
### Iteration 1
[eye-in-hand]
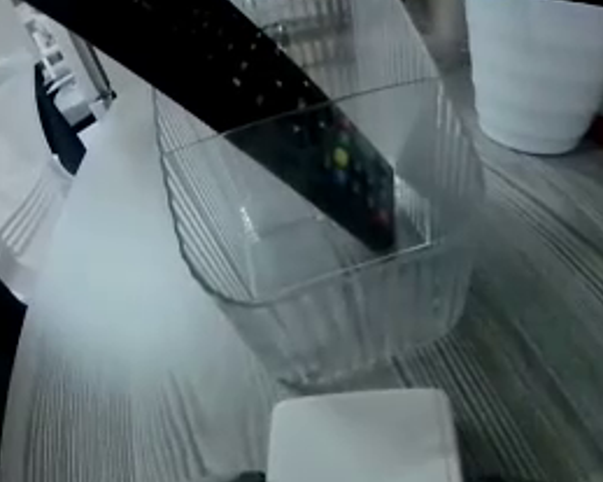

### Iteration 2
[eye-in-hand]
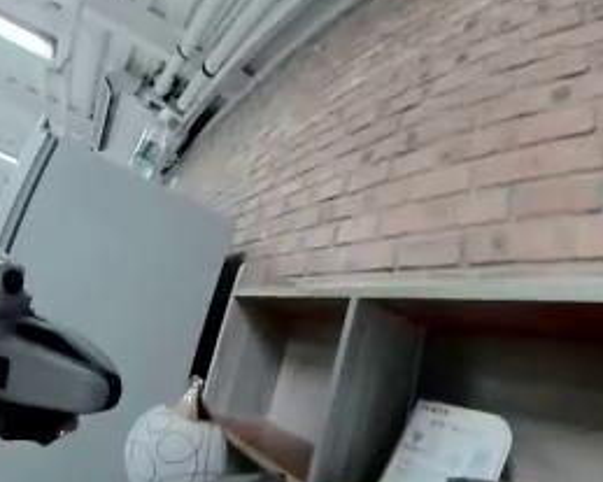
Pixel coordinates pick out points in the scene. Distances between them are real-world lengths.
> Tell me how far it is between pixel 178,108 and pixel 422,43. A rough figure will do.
about 210 cm
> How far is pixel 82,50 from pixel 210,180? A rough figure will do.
about 198 cm
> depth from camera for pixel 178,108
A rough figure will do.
about 247 cm
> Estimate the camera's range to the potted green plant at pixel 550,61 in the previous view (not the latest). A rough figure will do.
about 15 cm
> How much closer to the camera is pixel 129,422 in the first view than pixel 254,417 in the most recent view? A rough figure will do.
47 cm
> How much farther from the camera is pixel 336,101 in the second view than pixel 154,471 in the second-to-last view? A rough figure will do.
89 cm
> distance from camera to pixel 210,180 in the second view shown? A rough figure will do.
about 186 cm
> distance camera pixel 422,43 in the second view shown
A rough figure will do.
about 78 cm
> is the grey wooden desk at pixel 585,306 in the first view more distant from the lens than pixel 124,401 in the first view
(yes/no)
no
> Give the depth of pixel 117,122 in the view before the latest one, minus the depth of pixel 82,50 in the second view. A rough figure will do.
-216 cm
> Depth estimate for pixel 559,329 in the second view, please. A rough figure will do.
about 25 cm
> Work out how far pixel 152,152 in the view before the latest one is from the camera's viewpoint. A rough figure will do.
about 34 cm
